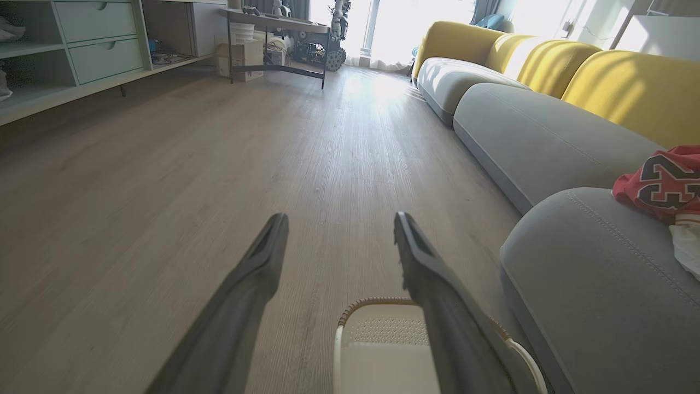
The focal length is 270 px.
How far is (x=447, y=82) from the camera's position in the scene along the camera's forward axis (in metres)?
1.91

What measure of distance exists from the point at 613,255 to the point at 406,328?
1.190 feet

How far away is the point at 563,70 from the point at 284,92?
75.49 inches

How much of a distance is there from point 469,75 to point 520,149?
37.42 inches

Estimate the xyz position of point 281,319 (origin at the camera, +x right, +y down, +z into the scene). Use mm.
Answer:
(-142, 279, 570)

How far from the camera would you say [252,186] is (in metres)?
0.97

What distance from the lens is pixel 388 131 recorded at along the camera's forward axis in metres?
1.68

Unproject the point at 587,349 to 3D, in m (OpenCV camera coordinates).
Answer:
(0.386, 0.260, 0.408)

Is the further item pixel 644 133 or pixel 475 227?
pixel 644 133

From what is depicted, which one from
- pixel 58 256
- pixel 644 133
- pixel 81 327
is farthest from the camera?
pixel 644 133

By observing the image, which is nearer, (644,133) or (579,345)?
(579,345)

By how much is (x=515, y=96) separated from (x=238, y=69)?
1.92 meters

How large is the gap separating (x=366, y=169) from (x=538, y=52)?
5.657 feet

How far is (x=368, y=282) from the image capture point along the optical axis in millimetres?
688

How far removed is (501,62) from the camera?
93.12 inches

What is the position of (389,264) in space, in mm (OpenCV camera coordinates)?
(117, 211, 747)

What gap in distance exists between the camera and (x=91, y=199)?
2.622 ft

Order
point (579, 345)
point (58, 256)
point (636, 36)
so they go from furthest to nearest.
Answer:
point (636, 36) > point (58, 256) > point (579, 345)

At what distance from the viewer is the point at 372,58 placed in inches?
147.20

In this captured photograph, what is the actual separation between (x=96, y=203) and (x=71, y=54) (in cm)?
72.0

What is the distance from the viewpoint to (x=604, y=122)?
1063mm

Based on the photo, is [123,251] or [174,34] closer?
[123,251]

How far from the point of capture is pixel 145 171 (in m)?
0.96
